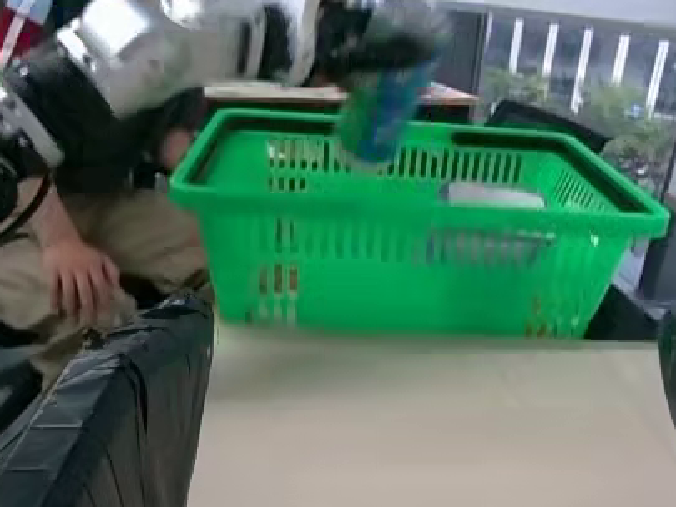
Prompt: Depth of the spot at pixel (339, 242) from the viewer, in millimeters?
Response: 511

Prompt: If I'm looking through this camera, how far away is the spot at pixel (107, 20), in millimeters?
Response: 375

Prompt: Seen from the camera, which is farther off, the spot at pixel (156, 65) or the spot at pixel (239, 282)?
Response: spot at pixel (239, 282)

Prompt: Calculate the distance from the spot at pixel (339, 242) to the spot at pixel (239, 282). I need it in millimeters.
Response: 89

